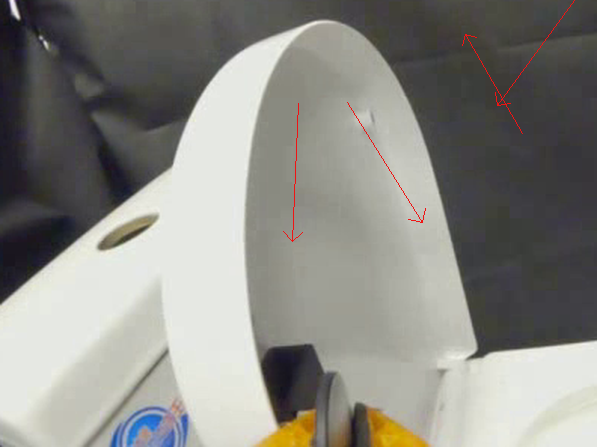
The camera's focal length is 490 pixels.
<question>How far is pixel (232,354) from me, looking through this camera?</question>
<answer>0.122 meters.</answer>
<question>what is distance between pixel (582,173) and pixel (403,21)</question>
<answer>0.344 meters.</answer>
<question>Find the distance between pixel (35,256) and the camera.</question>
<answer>0.419 meters.</answer>
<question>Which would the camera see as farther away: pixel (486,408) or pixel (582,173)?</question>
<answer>Pixel (582,173).</answer>
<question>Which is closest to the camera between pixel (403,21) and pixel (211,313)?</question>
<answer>Pixel (211,313).</answer>
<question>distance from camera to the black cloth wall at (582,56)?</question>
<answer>0.527 meters.</answer>
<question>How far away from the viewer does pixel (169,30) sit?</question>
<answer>0.558 meters.</answer>
